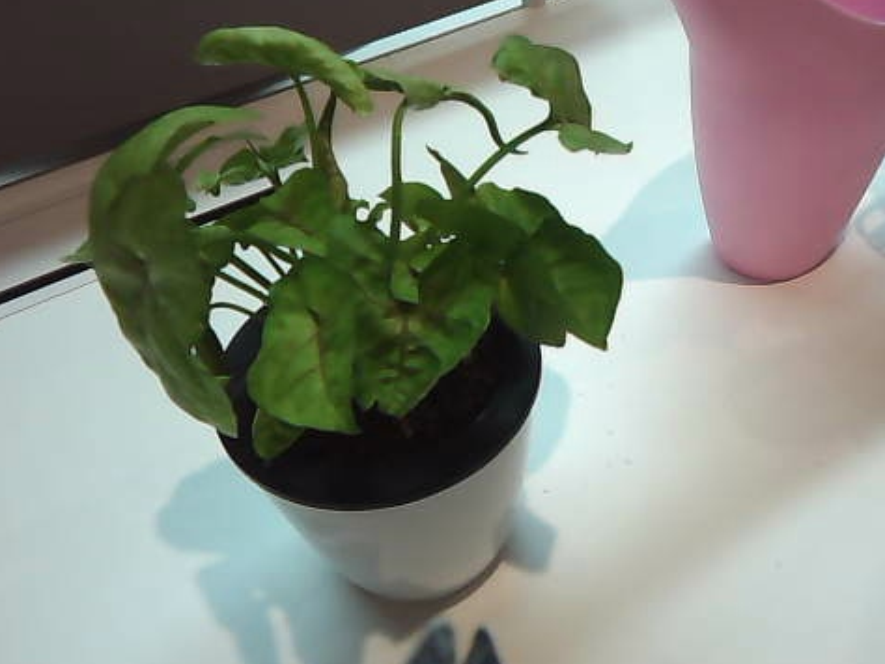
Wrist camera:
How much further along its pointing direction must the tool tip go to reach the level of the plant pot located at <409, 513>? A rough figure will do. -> 17 cm
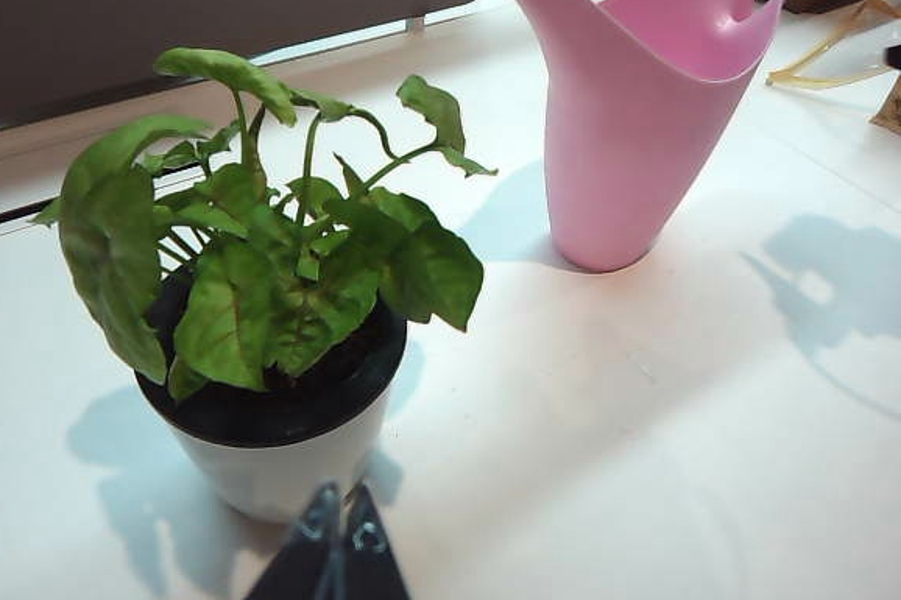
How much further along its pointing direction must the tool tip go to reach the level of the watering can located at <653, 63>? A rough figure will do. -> 34 cm
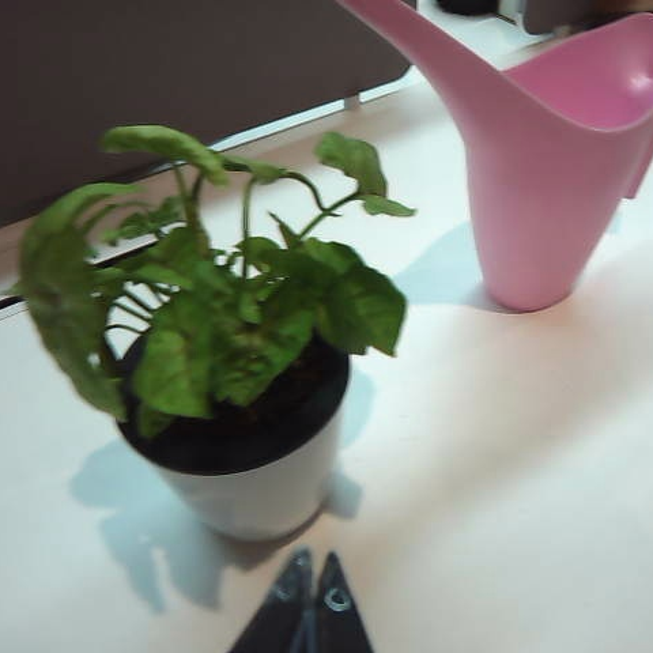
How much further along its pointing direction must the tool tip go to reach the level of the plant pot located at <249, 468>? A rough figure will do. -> 17 cm
